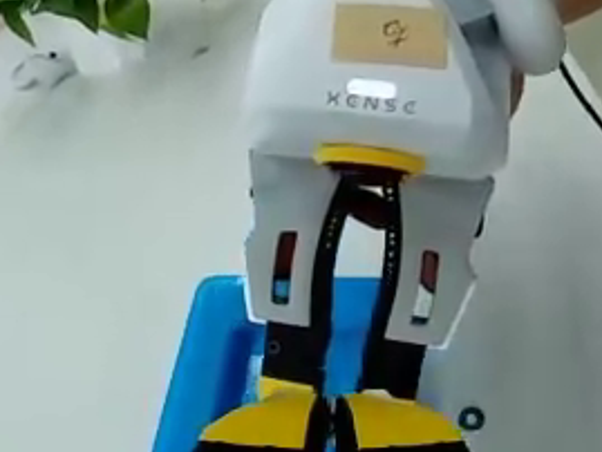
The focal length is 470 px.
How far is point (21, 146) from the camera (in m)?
0.518
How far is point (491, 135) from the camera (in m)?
0.108
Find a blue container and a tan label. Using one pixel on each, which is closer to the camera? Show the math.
Blue container: at (220, 356), depth ≈ 27.5 cm
Tan label: at (370, 32), depth ≈ 10.0 cm
Depths: 10.0 < 27.5
Closer: tan label
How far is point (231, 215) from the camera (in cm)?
38.4
